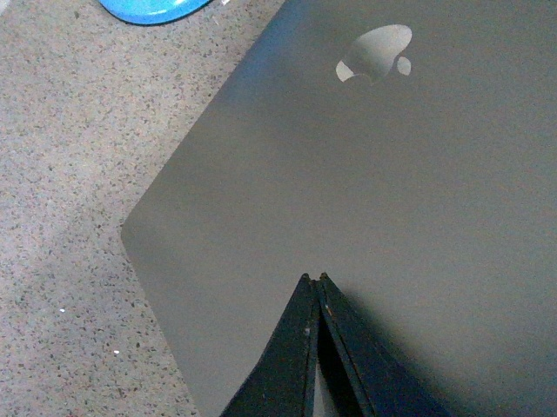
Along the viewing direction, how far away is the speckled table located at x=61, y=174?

250 millimetres.

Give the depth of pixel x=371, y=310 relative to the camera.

96 millimetres.

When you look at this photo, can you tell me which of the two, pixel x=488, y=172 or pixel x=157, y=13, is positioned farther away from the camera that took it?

Pixel x=157, y=13.

